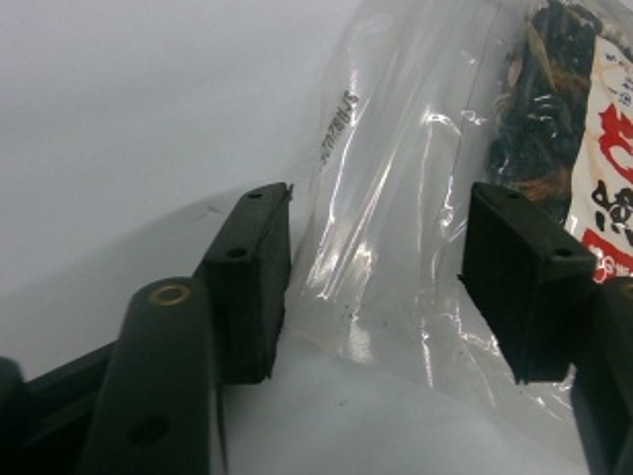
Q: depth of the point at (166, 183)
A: Somewhere near 108 millimetres.
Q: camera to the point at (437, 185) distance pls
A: About 120 millimetres.
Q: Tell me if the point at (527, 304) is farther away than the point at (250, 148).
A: No.
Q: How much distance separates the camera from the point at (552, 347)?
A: That's 77 millimetres.
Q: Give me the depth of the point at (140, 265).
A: It's 100 millimetres away.
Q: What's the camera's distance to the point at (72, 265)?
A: The point at (72, 265) sits about 96 millimetres away.
